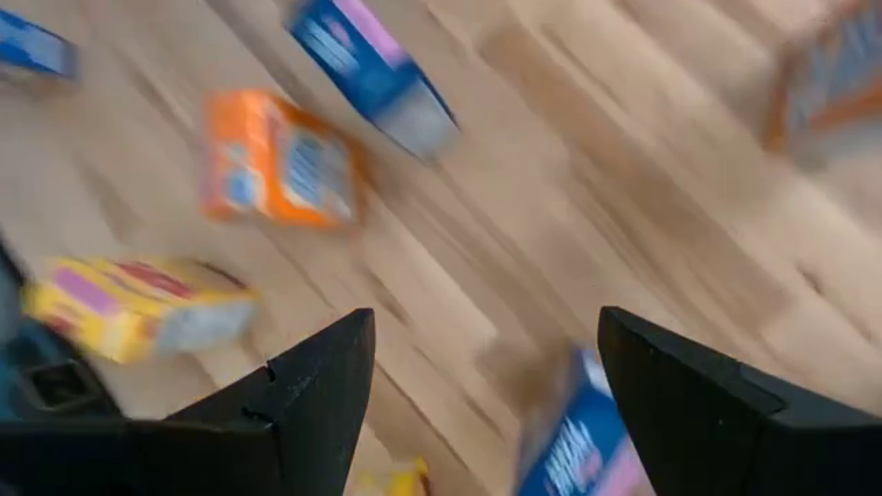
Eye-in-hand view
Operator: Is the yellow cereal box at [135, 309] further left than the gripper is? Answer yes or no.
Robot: yes
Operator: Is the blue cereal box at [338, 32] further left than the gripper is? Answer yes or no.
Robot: yes
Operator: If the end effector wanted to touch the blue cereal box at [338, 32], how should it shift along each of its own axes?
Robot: left: 7.1cm, up: 8.0cm, forward: 16.4cm
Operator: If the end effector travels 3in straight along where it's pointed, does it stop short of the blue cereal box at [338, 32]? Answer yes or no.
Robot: yes
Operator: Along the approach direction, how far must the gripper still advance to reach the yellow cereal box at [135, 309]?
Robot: 14.5cm
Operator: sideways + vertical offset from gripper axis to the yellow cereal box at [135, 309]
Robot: left: 20.4cm, down: 7.4cm
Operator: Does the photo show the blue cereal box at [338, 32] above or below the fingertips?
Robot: above
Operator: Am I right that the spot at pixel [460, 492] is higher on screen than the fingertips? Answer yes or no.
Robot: no
